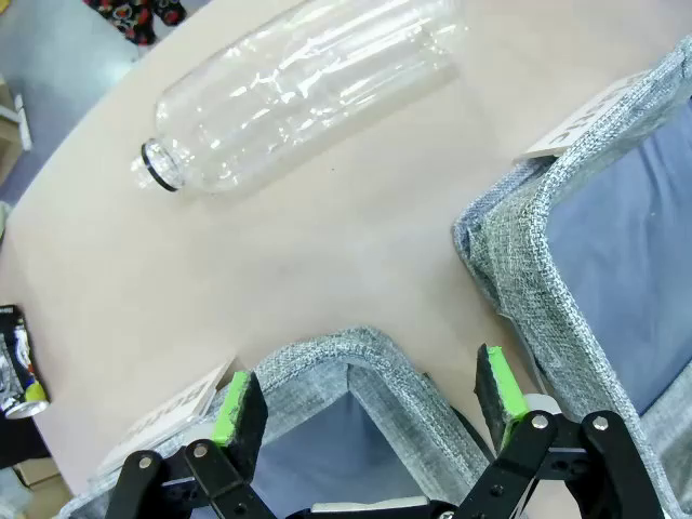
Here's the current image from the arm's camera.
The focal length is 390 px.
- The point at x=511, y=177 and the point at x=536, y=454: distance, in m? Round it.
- I get 0.21 meters.
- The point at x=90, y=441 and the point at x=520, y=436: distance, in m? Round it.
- I get 0.36 meters.
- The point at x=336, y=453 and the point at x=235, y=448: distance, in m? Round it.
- I get 0.16 meters.
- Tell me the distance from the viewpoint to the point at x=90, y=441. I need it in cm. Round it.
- I'd estimate 28 centimeters.
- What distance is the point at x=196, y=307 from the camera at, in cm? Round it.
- Depth: 27 centimeters.
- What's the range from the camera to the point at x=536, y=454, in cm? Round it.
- Looks like 8 centimeters.
